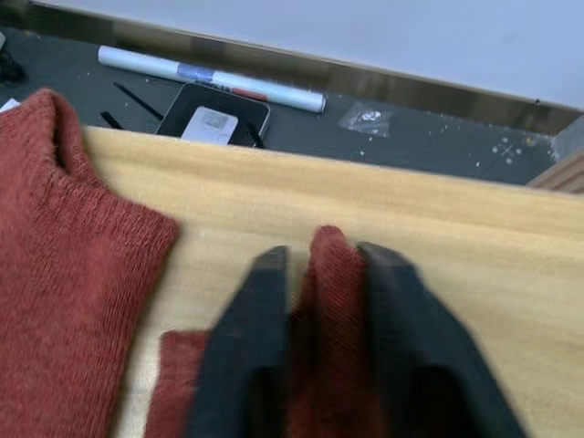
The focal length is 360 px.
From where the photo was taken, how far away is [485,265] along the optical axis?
4.42 inches

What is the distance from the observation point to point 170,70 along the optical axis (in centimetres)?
88.1

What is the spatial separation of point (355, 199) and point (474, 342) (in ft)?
0.204

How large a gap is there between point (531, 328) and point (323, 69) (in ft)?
2.852

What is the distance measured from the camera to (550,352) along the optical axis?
10.3cm

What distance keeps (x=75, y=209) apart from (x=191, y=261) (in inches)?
1.50

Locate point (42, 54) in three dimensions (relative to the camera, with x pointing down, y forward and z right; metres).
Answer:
(-0.416, 0.913, -0.650)

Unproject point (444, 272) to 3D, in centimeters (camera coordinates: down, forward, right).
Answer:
(1.8, 11.1, 4.8)

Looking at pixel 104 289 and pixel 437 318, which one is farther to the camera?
pixel 104 289

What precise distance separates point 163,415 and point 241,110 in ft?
2.728

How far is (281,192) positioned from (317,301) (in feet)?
0.140

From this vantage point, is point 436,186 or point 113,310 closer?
point 113,310

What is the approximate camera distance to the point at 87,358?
0.299 ft

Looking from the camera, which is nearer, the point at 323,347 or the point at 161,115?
the point at 323,347

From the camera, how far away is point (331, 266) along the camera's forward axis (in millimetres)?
93

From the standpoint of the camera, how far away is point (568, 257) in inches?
4.50

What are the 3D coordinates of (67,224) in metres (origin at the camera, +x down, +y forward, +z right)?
(0.003, 0.106, -0.067)

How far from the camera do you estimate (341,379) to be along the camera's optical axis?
0.084m

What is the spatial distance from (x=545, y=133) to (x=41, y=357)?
1124 mm

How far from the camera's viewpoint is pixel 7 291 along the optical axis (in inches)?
3.84

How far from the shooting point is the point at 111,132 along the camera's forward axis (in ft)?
0.417

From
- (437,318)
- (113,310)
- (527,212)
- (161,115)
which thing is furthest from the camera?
(161,115)

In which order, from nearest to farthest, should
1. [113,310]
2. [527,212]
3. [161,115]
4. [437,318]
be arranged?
1. [437,318]
2. [113,310]
3. [527,212]
4. [161,115]
